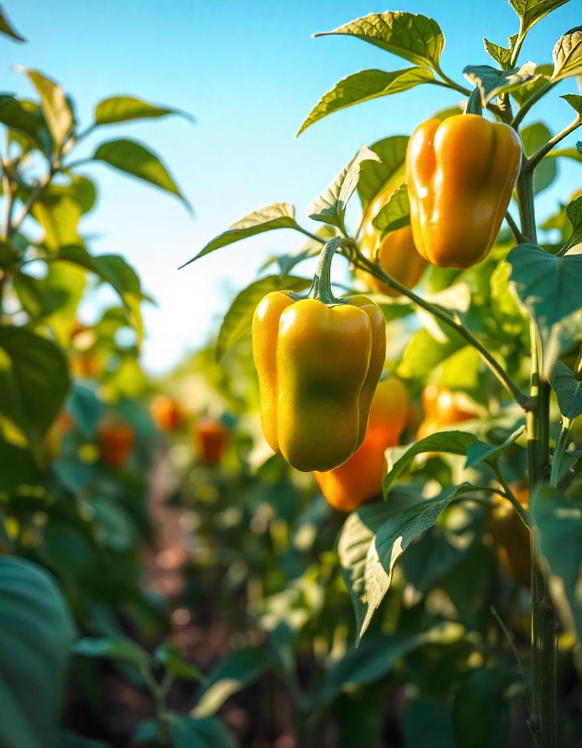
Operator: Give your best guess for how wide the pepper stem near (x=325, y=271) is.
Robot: about 0.008 m
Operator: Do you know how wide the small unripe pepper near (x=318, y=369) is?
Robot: about 0.068 m
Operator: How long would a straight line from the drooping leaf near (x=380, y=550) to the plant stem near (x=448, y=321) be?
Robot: about 0.135 m
